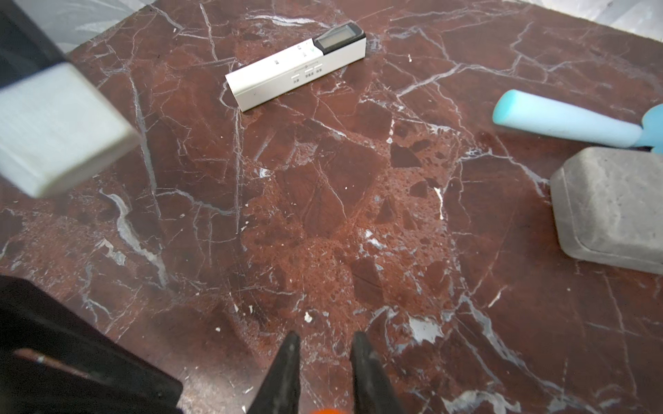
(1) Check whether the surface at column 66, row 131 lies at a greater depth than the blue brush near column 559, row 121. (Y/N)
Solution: N
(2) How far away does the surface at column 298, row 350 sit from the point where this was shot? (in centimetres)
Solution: 8.1 cm
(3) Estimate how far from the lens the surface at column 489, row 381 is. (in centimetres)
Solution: 14.0 cm
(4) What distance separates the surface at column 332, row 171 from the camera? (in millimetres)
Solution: 211 mm
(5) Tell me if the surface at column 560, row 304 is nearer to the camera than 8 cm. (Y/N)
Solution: N
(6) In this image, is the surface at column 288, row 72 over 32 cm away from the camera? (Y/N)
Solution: N
